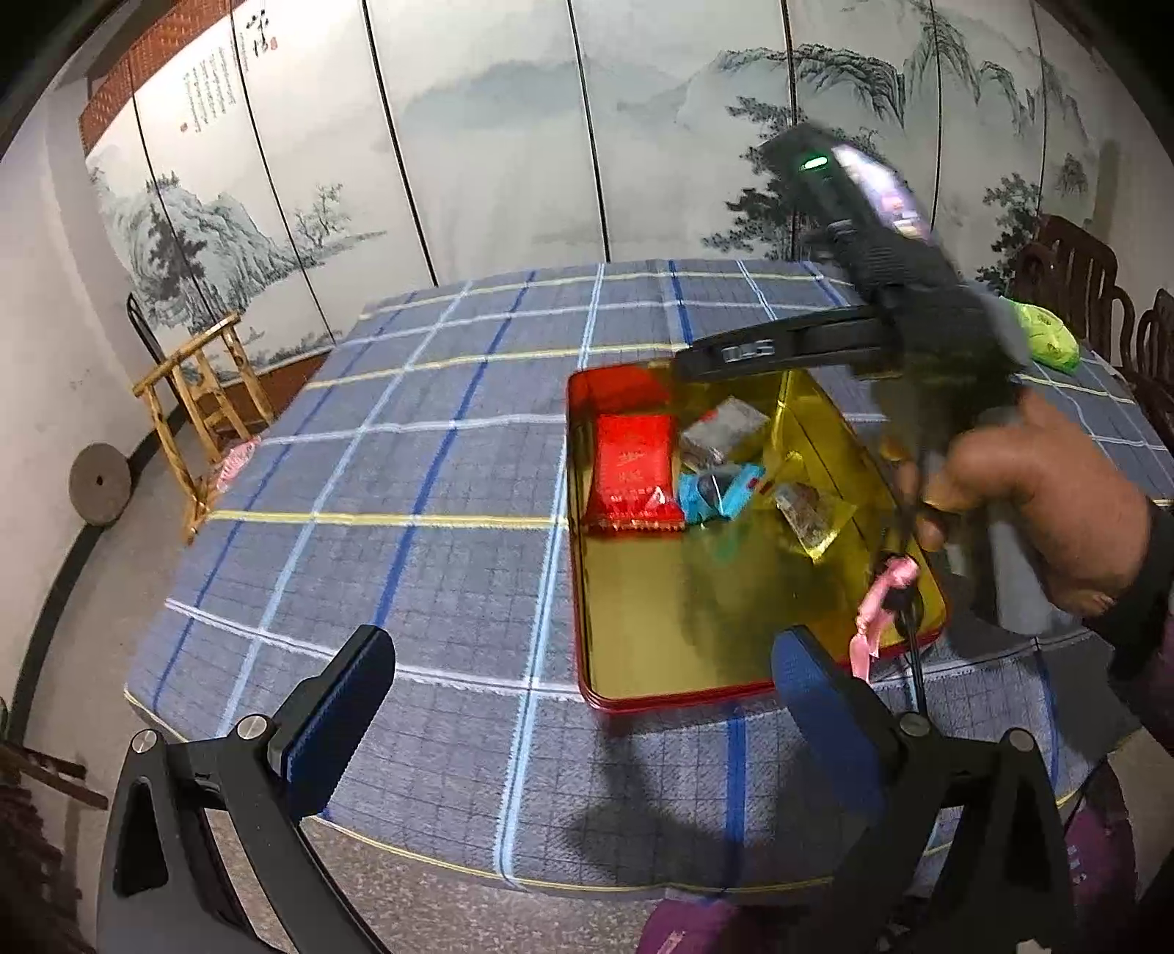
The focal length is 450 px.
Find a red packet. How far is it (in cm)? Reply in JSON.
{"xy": [631, 471], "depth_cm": 28.7}
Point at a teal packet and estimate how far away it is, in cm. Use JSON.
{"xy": [715, 492], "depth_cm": 25.1}
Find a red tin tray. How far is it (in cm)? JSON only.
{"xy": [659, 637], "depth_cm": 22.6}
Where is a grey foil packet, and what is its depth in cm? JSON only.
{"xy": [723, 432], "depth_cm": 28.5}
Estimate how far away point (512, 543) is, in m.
0.281
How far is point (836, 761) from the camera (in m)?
0.068
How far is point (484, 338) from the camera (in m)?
0.487
